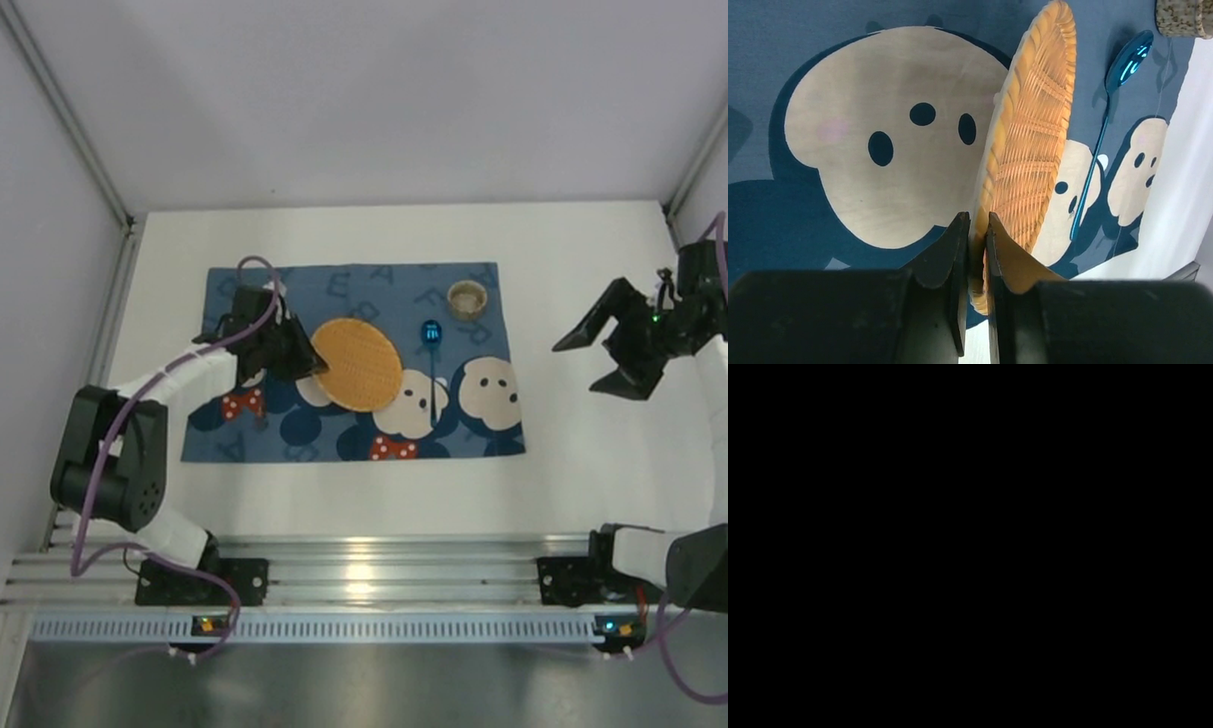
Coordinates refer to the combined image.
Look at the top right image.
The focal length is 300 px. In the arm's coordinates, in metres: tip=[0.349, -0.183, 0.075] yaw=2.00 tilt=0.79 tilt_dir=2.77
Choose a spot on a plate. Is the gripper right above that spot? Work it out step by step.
Plate: at (1030, 144)
Where the gripper would land: (926, 188)
Offset right in the image ≈ 0.075 m
Offset up in the image ≈ 0.022 m
Image right, in the arm's axes = (cos(yaw), sin(yaw)) = (cos(2.00), sin(2.00)) = (-0.416, 0.909)
Image up, in the arm's axes = (-sin(yaw), cos(yaw)) = (-0.909, -0.416)
Move = offset right · image right + offset up · image up = 0.075 · (-0.416, 0.909) + 0.022 · (-0.909, -0.416) = (-0.051, 0.059) m
Goal = tip + move = (0.349, -0.183) + (-0.051, 0.059) = (0.298, -0.124) m
Length of the move = √((-0.051)² + 0.059²) = 0.078 m
Lined up (within 0.02 m)? 0.078 ≥ 0.02, so no
